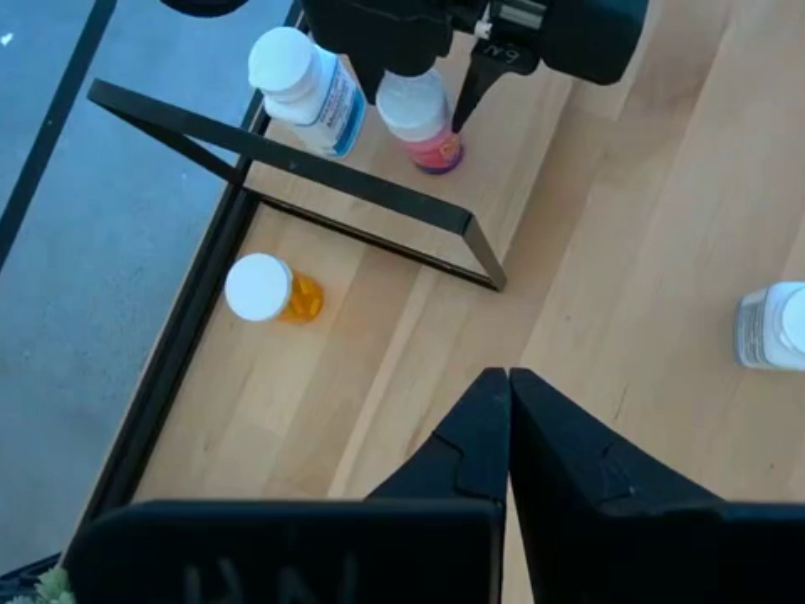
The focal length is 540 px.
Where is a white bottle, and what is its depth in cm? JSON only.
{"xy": [312, 98], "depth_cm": 31.2}
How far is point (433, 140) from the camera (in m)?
0.310
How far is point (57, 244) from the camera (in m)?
1.386
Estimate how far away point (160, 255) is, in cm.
132.5
